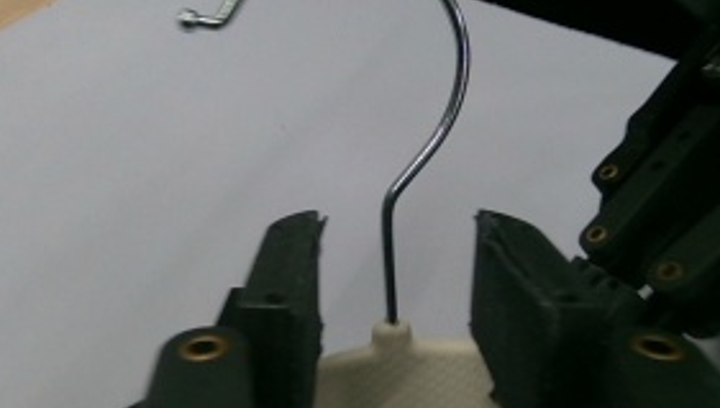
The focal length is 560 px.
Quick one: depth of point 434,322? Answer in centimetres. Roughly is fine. It's about 25 centimetres away.
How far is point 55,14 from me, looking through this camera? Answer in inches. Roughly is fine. Estimated at 15 inches.
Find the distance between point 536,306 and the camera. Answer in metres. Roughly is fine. Depth: 0.08 metres.
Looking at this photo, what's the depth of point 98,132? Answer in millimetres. Somewhere near 317 millimetres.
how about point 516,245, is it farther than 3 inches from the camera Yes
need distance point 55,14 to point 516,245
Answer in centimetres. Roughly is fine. The distance is about 41 centimetres.
